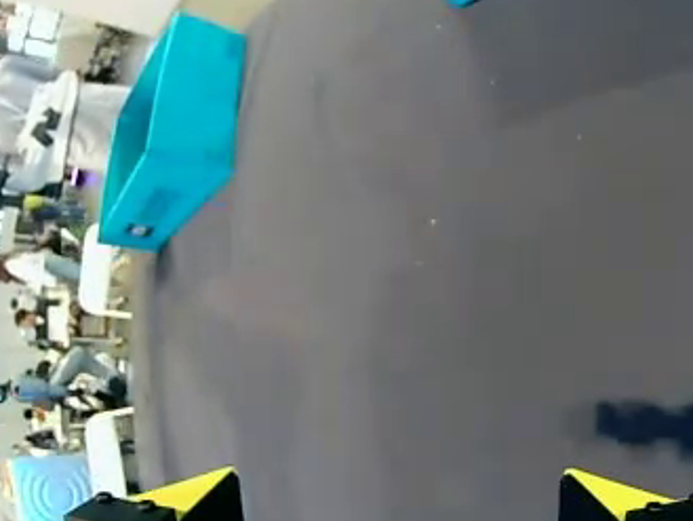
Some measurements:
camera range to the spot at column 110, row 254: 1.984 m.
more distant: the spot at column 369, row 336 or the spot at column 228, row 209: The spot at column 228, row 209.
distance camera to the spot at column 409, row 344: 0.343 m.
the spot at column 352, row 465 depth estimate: 0.372 m.
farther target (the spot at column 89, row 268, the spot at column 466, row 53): The spot at column 89, row 268.
